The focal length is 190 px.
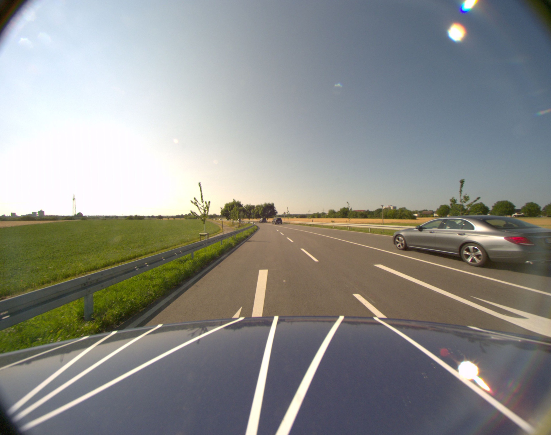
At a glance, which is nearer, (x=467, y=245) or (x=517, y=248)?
(x=517, y=248)

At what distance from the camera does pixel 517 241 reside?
459cm

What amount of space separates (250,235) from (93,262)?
43.2 feet

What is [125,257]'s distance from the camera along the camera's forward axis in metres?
17.6

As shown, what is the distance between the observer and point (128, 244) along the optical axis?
1026 inches

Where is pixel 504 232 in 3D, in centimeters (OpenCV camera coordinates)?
(651, 36, 552)

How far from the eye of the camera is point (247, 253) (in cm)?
975

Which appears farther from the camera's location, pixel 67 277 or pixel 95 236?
pixel 95 236

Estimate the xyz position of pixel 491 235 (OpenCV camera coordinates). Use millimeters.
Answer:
(5990, 429, 5399)

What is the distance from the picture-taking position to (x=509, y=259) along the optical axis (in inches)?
185

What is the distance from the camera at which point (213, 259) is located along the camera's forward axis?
7676 mm

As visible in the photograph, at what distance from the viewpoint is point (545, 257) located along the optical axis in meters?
4.05

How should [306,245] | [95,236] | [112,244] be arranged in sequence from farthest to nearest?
[95,236], [112,244], [306,245]

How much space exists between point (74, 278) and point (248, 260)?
12875 millimetres

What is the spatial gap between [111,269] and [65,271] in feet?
8.13

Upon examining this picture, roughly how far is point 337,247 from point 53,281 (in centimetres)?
1729

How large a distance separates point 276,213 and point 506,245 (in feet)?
247

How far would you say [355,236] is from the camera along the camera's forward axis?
1609 cm

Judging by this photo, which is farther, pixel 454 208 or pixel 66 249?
pixel 66 249

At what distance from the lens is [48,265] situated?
15182 millimetres

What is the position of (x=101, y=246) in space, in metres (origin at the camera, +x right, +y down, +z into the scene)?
(-21.91, 3.32, 24.25)

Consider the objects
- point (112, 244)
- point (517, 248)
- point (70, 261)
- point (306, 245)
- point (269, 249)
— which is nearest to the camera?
point (517, 248)

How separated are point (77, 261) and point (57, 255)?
5.27 m
